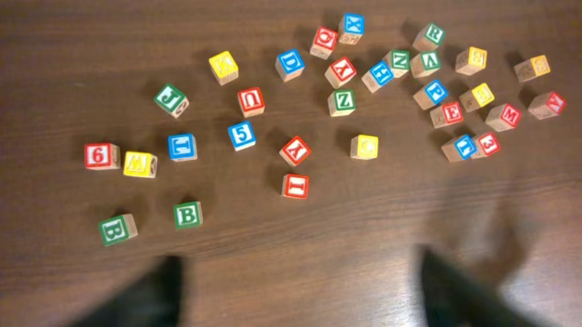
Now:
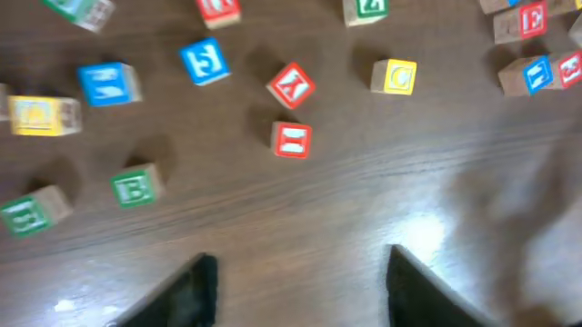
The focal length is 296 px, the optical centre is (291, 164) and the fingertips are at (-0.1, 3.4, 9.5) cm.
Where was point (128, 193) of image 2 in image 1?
[183, 217]
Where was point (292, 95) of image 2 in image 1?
[296, 156]
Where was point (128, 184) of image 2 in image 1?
[184, 211]
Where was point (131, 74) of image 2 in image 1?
[195, 142]
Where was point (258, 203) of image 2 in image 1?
[271, 236]
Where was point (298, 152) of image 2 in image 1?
[300, 194]
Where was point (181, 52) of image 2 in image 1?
[228, 128]
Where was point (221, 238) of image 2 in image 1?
[242, 263]
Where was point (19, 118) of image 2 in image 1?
[128, 164]
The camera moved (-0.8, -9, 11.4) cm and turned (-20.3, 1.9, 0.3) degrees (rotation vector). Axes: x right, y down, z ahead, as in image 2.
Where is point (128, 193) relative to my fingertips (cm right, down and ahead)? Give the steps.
In image 1: (183, 217)
Lens distortion: small
With the camera's turn undone = (183, 217) rotated by (20.3, -1.9, -0.3) degrees = (172, 112)
Shift in y = 112 − 193 = -81 px
Pixels from centre = 112 − 164 = -52 px
Depth = (focal length × move down − pixels from centre × move ahead) ÷ shift = (296 × (-9) − (-52) × 11.4) ÷ (-81) = (-2664 − (-592.8)) ÷ (-81) = -2071.2 ÷ (-81) = 25.6 cm
Right of the camera = (x − centre x) × depth ÷ focal length = (128 − 291) × 25.6 ÷ 296 = -14.1 cm
Down from the camera = (y − centre y) × depth ÷ focal length = (193 − 164) × 25.6 ÷ 296 = 2.5 cm
Offset = (right, down, depth) − fingertips = (-14.1, 2.5, 25.6) − (-0.1, 3.4, 9.5) = (-14.0, -0.9, 16.1) cm
Between the fingers? no
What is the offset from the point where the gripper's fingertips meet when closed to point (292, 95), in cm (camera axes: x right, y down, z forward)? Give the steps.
In image 1: (296, 156)
Lens distortion: small
With the camera's turn undone = (296, 156) rotated by (20.3, -1.9, -0.3) degrees = (286, 45)
Shift in y = 45 − 95 = -50 px
Pixels from centre = 45 − 164 = -119 px
Depth = (focal length × move down − pixels from centre × move ahead) ÷ shift = (296 × (-9) − (-119) × 11.4) ÷ (-50) = (-2664 − (-1356.6)) ÷ (-50) = -1307.4 ÷ (-50) = 26.1 cm
Right of the camera = (x − centre x) × depth ÷ focal length = (292 − 291) × 26.1 ÷ 296 = 0.1 cm
Down from the camera = (y − centre y) × depth ÷ focal length = (95 − 164) × 26.1 ÷ 296 = -6.1 cm
Offset = (right, down, depth) − fingertips = (0.1, -6.1, 26.1) − (-0.1, 3.4, 9.5) = (0.2, -9.5, 16.6) cm
Between the fingers? no
